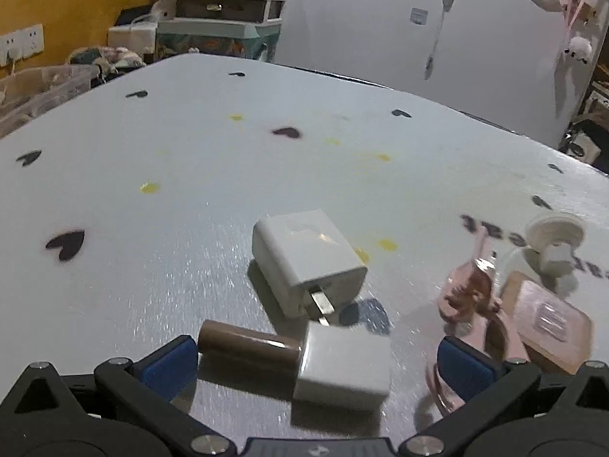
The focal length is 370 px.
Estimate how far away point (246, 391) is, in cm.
15.2
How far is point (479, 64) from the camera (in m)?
1.04
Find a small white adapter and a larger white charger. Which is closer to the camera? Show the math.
Small white adapter: at (343, 369), depth ≈ 14.4 cm
Larger white charger: at (306, 269), depth ≈ 17.6 cm
Comparison: 14.4 < 17.6
Closer to the camera: small white adapter
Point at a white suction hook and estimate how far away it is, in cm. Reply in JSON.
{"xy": [555, 240], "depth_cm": 24.2}
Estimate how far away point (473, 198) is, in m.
0.32
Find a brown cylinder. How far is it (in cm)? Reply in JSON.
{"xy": [248, 342], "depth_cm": 15.0}
